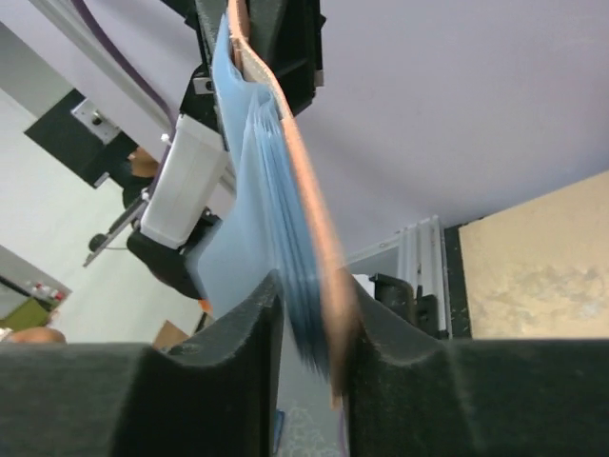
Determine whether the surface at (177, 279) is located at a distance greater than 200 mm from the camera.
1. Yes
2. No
1.
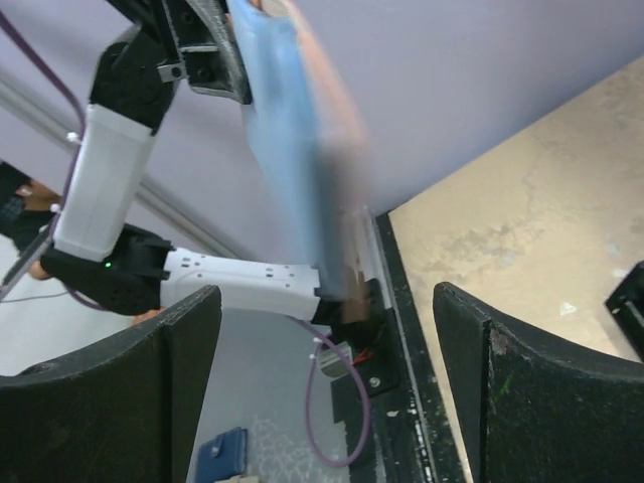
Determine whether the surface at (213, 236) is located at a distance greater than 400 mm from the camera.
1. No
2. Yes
2.
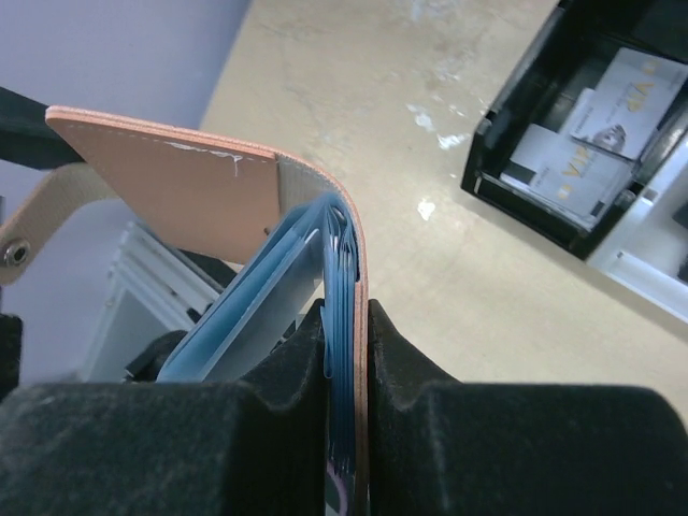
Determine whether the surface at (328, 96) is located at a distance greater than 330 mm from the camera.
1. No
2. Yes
2.
